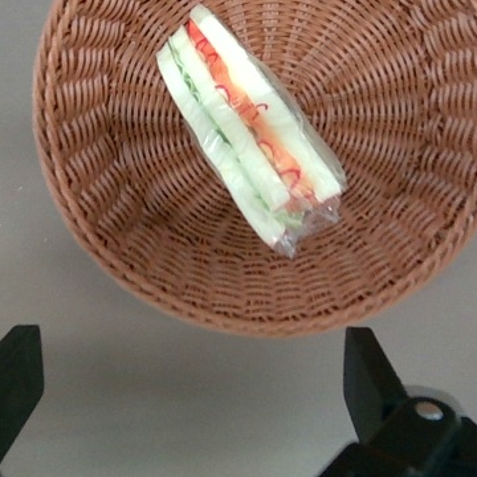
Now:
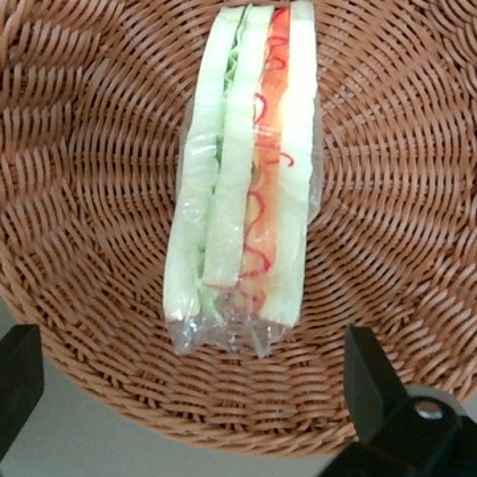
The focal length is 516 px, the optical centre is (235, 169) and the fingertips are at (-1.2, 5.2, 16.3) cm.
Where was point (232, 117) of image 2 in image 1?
[214, 111]
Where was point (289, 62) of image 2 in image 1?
[217, 51]
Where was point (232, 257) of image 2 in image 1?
[277, 186]
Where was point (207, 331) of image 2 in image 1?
[297, 234]
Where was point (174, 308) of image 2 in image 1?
[269, 236]
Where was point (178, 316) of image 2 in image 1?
[275, 239]
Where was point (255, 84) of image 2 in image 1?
[210, 82]
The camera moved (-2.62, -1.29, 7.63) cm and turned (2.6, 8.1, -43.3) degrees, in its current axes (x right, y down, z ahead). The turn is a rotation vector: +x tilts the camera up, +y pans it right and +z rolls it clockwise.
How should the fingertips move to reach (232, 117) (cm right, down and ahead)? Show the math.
Same point in image 1: (214, 111)
Lens distortion: small
Corrected for the turn = (214, 111) rotated by (-2.6, -8.1, 43.3) degrees = (185, 107)
Parallax in x = 185 - 232 = -47 px
Pixels from centre = 185 - 235 = -50 px
Depth = (focal length × move right - pixels from centre × move ahead) / parallax = (516 × (-2.62) - (-50) × 7.63) / (-47) = (-1351.92 - (-381.5)) / (-47) = -970.42 / (-47) = 20.6 cm
Right of the camera = (x - centre x) × depth / focal length = (232 - 235) × 20.6 / 516 = -0.1 cm
Down from the camera = (y - centre y) × depth / focal length = (117 - 169) × 20.6 / 516 = -2.1 cm
Offset = (right, down, depth) - fingertips = (-0.1, -2.1, 20.6) - (-1.2, 5.2, 16.3) = (1.1, -7.3, 4.3) cm
Between the fingers? no
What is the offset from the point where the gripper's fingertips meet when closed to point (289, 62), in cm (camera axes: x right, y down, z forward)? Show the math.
Same point in image 1: (217, 51)
Lens distortion: small
Corrected for the turn = (217, 51) rotated by (-2.6, -8.1, 43.3) degrees = (228, 66)
Parallax in x = 228 - 289 = -61 px
Pixels from centre = 228 - 235 = -7 px
Depth = (focal length × move right - pixels from centre × move ahead) / parallax = (516 × (-2.62) - (-7) × 7.63) / (-61) = (-1351.92 - (-53.41)) / (-61) = -1298.51 / (-61) = 21.3 cm
Right of the camera = (x - centre x) × depth / focal length = (289 - 235) × 21.3 / 516 = 2.2 cm
Down from the camera = (y - centre y) × depth / focal length = (62 - 169) × 21.3 / 516 = -4.4 cm
Offset = (right, down, depth) - fingertips = (2.2, -4.4, 21.3) - (-1.2, 5.2, 16.3) = (3.4, -9.6, 5.0) cm
Between the fingers? no
